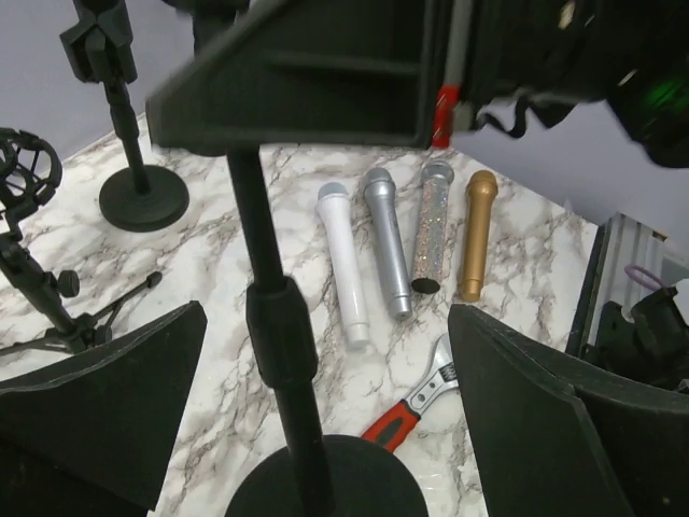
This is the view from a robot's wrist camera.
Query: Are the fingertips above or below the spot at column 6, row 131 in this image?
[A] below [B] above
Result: A
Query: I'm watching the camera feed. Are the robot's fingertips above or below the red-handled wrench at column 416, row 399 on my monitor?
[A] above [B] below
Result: A
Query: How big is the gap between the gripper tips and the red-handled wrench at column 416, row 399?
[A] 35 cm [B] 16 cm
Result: A
